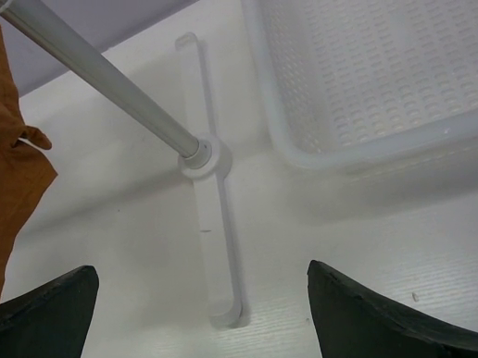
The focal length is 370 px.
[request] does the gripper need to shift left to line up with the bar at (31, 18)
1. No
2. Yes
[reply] 2
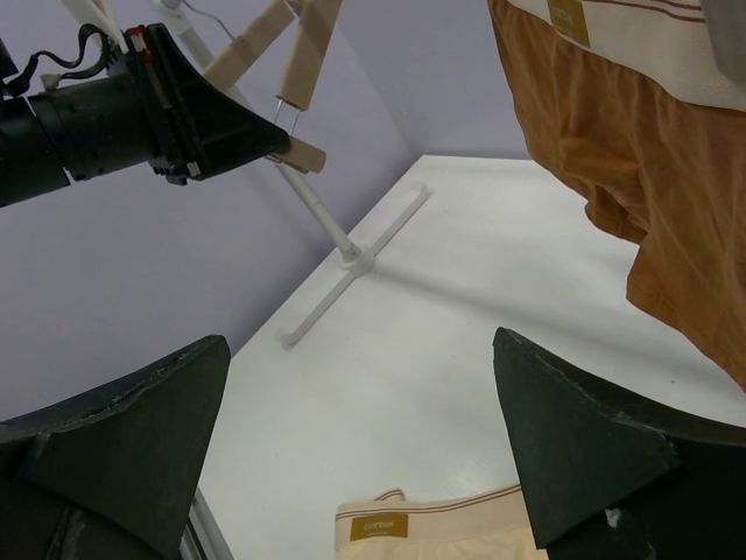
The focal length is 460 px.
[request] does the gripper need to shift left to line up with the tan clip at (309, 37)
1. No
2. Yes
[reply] 2
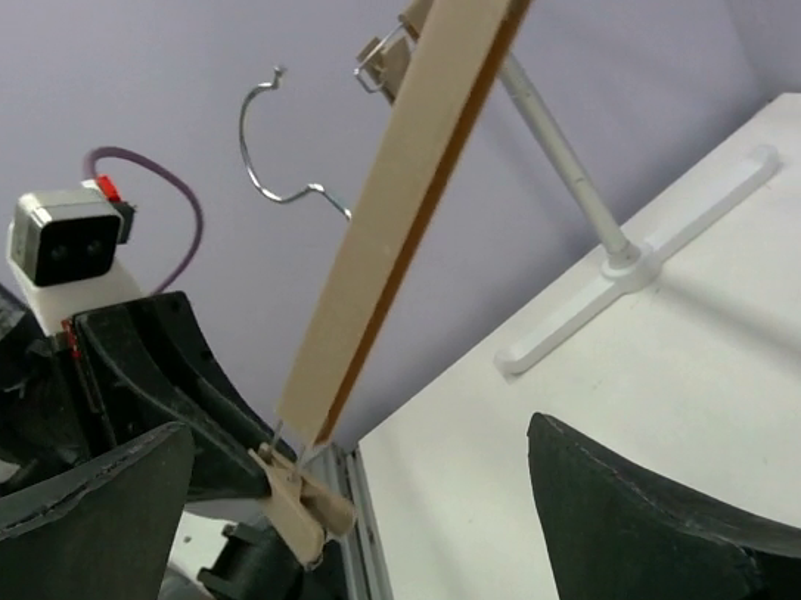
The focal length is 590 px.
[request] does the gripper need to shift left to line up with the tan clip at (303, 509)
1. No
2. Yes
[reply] 2
